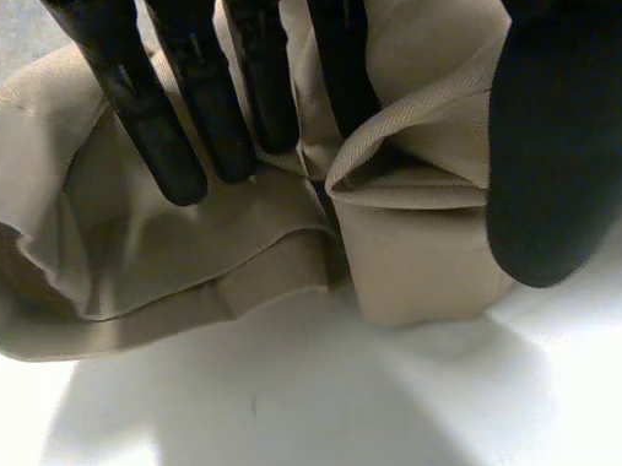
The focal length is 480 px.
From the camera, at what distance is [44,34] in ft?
1.741

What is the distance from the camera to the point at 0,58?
52.3cm

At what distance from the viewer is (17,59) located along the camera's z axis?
1.737 ft

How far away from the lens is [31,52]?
1.744 ft

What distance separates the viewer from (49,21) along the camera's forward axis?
0.529m
